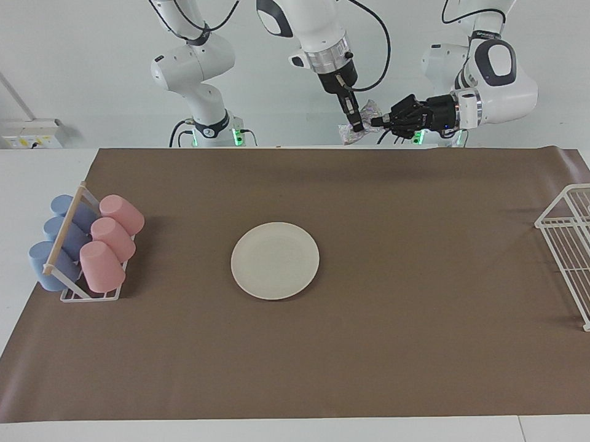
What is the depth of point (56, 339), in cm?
86.7
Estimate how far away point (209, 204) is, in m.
1.105
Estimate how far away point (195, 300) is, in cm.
93.0
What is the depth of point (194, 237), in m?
1.038
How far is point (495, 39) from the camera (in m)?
0.798
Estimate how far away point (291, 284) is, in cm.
95.4
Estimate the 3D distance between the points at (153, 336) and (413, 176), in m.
0.846
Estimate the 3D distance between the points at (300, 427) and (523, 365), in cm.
51.4
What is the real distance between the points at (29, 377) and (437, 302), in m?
0.937
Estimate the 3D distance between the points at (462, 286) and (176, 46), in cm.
102.4
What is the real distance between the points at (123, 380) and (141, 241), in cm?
35.8
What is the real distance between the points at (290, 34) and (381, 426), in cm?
78.9
